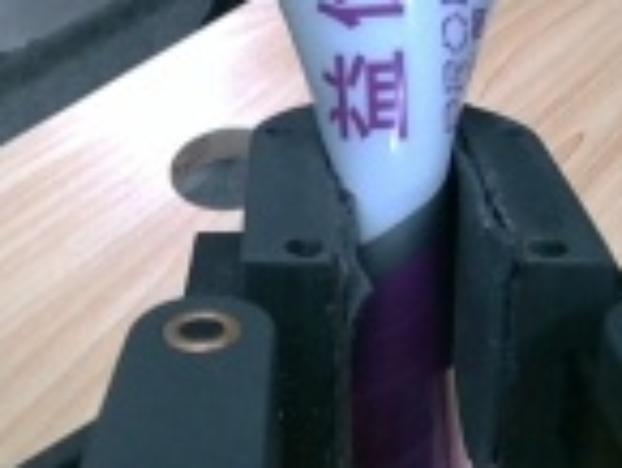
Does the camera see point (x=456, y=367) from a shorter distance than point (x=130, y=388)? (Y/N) N.
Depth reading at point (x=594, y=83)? 41.5 cm.
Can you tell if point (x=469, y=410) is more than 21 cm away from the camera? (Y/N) N.
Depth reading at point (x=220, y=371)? 6.8 cm.
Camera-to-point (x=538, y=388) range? 8.2 cm.
